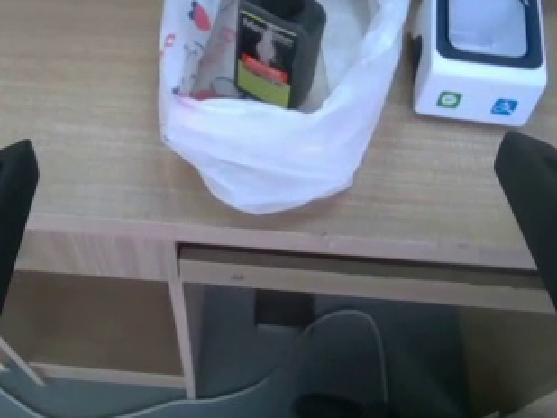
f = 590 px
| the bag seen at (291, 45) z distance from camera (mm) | 450 |
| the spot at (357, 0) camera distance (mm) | 579 |
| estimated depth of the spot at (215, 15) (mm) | 525 |
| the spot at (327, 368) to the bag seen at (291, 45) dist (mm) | 783 |
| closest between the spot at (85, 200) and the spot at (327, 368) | spot at (85, 200) |
